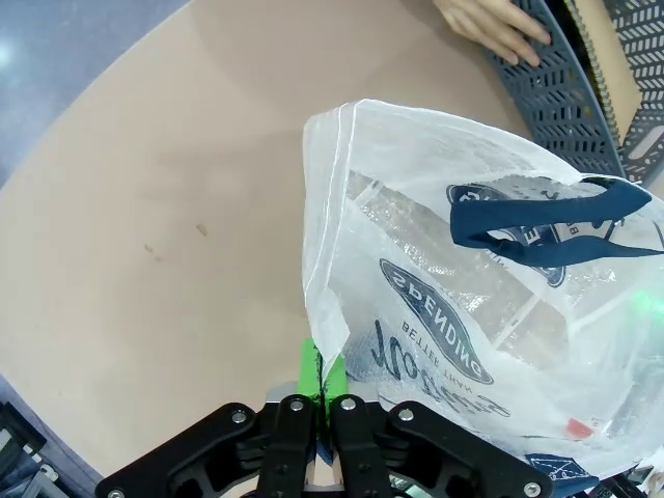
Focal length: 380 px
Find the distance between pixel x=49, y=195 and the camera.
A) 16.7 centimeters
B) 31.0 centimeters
B) 31.0 centimeters
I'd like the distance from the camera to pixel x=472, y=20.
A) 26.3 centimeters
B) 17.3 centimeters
A) 26.3 centimeters
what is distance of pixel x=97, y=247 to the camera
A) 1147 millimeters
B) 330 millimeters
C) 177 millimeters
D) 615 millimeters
B) 330 millimeters
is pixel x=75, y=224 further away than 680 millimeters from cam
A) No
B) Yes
A) No
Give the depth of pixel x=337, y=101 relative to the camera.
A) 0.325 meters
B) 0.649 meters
A) 0.325 meters
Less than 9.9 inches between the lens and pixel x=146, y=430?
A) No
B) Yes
A) No
